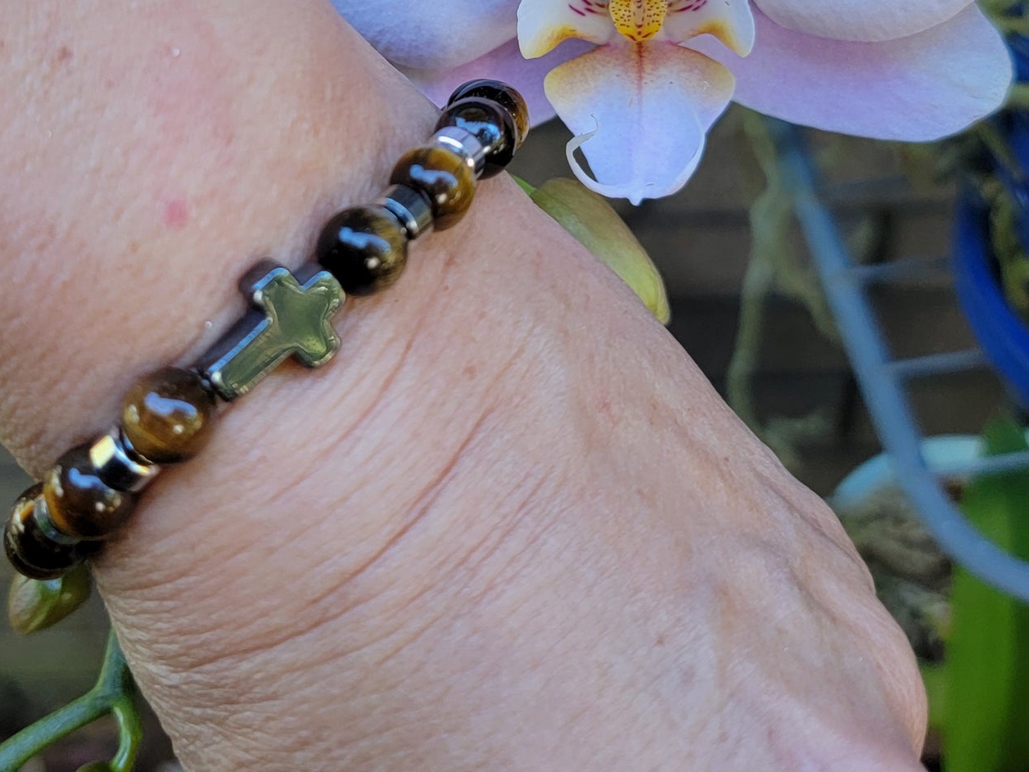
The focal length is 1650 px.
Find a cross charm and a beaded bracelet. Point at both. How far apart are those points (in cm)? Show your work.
Cross charm: at (275, 327), depth ≈ 16.5 cm
Beaded bracelet: at (265, 332), depth ≈ 16.5 cm
Gap in the image plane ≈ 0.1 cm
Depth gap = 16.5 - 16.5 = 0.0 cm
Distance = sqrt(gap in the image plane^2 + depth gap^2) = sqrt(0.1^2 + 0.0^2) = 0.1 cm
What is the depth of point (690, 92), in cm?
18.9
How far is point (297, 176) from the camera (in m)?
0.172
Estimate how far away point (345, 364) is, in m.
0.172
